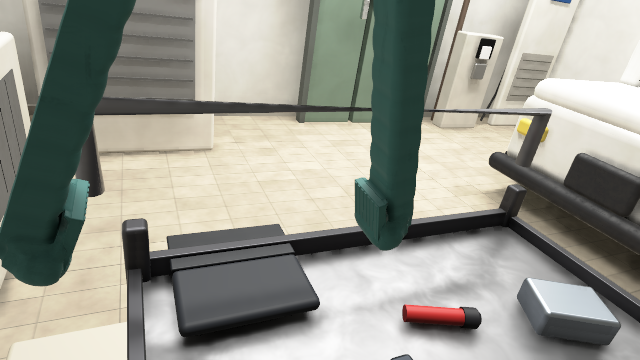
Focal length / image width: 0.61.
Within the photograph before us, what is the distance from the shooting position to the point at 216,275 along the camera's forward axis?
0.60 meters

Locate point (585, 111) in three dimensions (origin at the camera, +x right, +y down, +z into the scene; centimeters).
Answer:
(176.3, -45.5, 262.9)

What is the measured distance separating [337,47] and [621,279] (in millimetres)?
3021

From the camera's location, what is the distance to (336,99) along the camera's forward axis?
4.29 metres

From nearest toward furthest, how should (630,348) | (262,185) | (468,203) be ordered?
1. (630,348)
2. (262,185)
3. (468,203)

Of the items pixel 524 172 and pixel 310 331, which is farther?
pixel 524 172

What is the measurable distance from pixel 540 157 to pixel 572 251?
27.48 inches

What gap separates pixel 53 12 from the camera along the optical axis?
240.7 cm

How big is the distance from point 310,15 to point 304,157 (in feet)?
4.67

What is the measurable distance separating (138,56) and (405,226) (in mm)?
2870

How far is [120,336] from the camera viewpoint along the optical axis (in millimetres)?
1375

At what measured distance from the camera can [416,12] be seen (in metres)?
0.21

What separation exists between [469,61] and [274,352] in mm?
4581

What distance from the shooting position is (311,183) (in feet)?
9.87

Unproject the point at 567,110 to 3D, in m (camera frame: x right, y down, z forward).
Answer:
(1.712, -0.481, 2.738)

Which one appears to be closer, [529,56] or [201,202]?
[201,202]

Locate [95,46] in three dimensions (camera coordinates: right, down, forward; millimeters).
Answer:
(-90, -54, 159)

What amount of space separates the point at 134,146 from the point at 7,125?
112.4 cm

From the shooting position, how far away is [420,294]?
0.67 meters

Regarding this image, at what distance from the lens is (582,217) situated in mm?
2548

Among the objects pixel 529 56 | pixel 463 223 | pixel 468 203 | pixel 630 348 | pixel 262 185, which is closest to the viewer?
pixel 630 348

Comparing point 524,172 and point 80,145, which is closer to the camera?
point 80,145

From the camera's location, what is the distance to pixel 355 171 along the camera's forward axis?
3318mm
